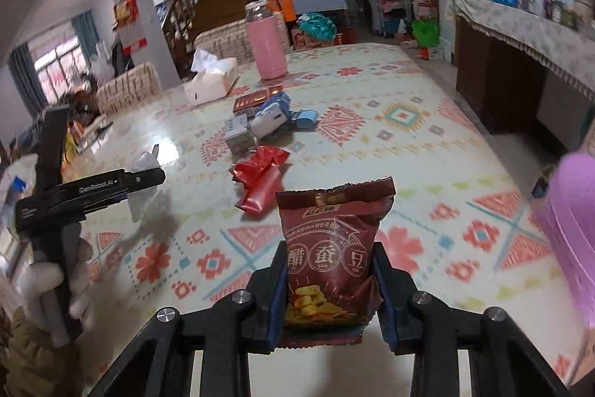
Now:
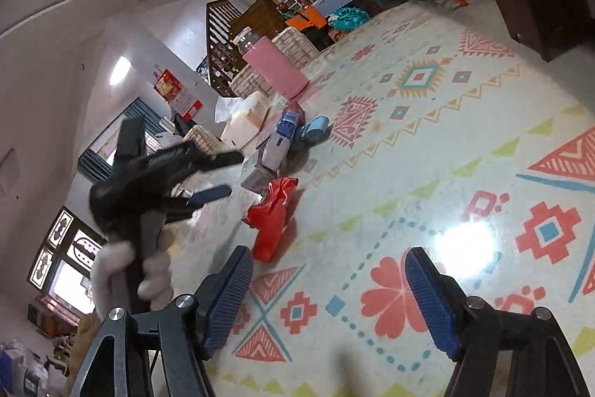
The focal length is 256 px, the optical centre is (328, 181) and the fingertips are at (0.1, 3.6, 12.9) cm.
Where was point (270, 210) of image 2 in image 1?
[262, 172]
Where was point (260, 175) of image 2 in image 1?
[247, 137]
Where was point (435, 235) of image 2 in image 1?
[411, 222]
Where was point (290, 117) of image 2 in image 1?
[287, 99]
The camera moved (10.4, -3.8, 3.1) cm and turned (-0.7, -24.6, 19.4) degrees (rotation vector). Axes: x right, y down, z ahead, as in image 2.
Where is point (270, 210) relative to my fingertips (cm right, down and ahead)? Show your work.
Same point in image 1: (262, 172)
Lens distortion: small
With the camera's turn undone = (262, 172) rotated by (0.7, 24.6, -19.4) degrees = (372, 173)
Shift in x = 372 - 270 = 102 px
Pixels from centre = 372 - 328 = 44 px
Depth = (focal length * move right - pixels from centre * move ahead) / shift = (256 * 10.4 - 44 * 3.1) / 102 = (2662.4 - 136.4) / 102 = 2526 / 102 = 24.8 cm
Right of the camera: about -5.8 cm
Down from the camera: about 2.8 cm
Offset = (right, down, depth) - fingertips = (-5.8, 2.8, 24.8) - (0.1, 3.6, 12.9) = (-5.9, -0.8, 11.9) cm
Between the fingers? no
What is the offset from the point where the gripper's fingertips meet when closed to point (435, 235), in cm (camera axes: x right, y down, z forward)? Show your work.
Same point in image 1: (411, 222)
Lens distortion: small
With the camera's turn undone = (411, 222) rotated by (0.7, 24.6, -19.4) degrees = (573, 169)
Shift in x = 573 - 435 = 138 px
Pixels from centre = 573 - 328 = 245 px
Depth = (focal length * move right - pixels from centre * move ahead) / shift = (256 * 10.4 - 245 * 3.1) / 138 = (2662.4 - 759.5) / 138 = 1902.9 / 138 = 13.8 cm
Right of the camera: about 6.2 cm
Down from the camera: about 3.1 cm
Offset = (right, down, depth) - fingertips = (6.2, 3.1, 13.8) - (0.1, 3.6, 12.9) = (6.1, -0.5, 0.9) cm
Between the fingers? no
